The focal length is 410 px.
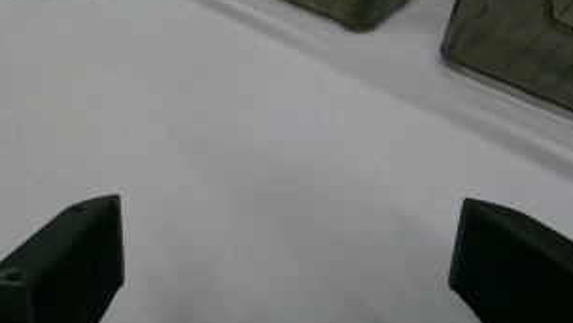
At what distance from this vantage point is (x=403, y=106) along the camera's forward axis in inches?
7.19

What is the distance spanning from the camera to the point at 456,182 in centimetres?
15.5

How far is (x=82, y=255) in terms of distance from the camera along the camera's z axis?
70 millimetres

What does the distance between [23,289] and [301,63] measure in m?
0.170

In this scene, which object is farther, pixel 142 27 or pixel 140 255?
pixel 142 27

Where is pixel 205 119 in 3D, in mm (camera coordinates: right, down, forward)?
(-36, -18, 180)

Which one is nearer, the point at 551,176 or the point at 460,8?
the point at 551,176

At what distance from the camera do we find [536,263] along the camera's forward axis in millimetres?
76

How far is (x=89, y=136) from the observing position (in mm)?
175

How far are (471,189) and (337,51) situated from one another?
9.6cm

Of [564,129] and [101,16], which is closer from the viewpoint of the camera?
[564,129]

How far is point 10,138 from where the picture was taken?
0.577ft

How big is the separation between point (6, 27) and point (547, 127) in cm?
29.3

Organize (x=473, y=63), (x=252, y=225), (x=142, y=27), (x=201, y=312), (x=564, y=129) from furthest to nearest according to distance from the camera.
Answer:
1. (x=142, y=27)
2. (x=473, y=63)
3. (x=564, y=129)
4. (x=252, y=225)
5. (x=201, y=312)

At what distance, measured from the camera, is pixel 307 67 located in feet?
0.668

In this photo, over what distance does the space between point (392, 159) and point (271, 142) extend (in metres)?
0.048

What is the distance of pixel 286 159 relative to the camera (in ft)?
0.537

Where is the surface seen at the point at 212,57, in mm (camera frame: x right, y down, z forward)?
(-38, -53, 211)

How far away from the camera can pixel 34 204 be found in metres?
0.151

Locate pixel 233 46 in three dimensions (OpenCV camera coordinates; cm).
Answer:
(-2.8, -6.0, 21.7)

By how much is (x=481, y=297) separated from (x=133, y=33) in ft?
0.712

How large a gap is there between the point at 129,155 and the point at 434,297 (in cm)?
12.5

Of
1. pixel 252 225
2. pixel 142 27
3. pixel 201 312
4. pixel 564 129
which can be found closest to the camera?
pixel 201 312
